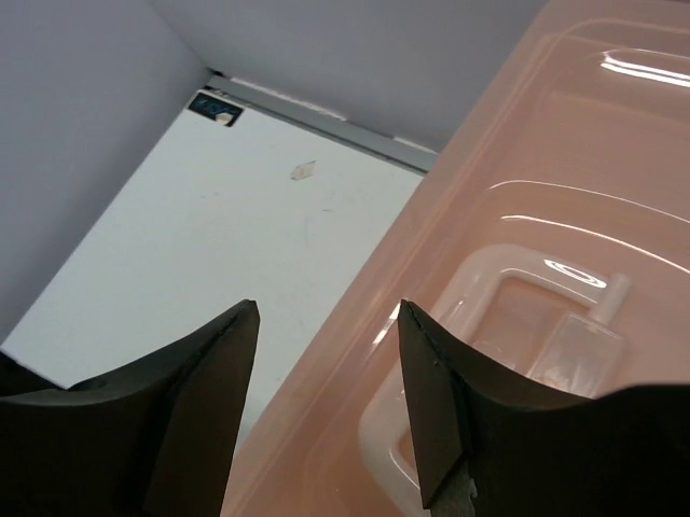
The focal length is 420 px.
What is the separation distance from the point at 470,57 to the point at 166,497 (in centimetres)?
34.5

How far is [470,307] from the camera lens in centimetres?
16.6

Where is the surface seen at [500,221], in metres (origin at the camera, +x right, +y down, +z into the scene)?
(0.070, -0.020, 0.189)

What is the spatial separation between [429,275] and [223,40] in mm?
517

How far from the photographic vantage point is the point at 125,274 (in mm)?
551

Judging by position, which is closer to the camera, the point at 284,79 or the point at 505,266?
the point at 505,266

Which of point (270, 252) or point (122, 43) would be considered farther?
point (122, 43)

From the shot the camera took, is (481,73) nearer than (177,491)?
No

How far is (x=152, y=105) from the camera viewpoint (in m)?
0.637

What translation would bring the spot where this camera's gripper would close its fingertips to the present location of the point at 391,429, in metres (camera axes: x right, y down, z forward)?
(0.024, 0.046, 0.011)

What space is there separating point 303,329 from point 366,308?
9.79 inches

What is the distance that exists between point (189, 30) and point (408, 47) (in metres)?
0.382

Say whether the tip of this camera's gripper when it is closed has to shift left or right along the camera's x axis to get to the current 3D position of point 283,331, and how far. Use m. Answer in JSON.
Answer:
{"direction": "left", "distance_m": 0.058}

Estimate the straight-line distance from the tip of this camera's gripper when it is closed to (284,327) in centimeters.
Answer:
29.8

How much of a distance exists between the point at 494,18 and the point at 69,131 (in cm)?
55.7

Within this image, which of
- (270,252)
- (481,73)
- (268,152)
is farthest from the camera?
(268,152)

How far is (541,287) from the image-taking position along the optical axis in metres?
0.162

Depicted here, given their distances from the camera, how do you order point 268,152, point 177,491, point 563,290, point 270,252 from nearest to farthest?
1. point 177,491
2. point 563,290
3. point 270,252
4. point 268,152

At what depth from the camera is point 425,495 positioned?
0.340 feet

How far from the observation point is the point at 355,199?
46.8 centimetres

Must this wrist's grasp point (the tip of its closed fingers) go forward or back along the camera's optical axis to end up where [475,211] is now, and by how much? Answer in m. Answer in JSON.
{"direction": "forward", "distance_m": 0.040}

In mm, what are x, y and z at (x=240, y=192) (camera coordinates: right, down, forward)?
(-132, -92, 533)

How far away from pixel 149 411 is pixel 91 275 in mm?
596

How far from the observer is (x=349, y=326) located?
0.626 ft

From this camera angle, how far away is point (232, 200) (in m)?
0.533

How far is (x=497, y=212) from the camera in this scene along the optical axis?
191mm

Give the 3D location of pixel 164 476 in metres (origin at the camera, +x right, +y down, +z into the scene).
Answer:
(-0.032, 0.038, 0.075)
